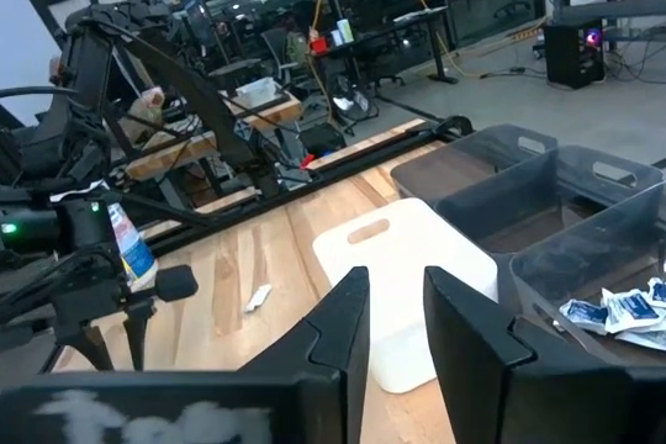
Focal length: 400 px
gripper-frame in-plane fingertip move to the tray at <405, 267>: 33 mm right and 157 mm down
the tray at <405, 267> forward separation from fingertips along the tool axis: 317 mm
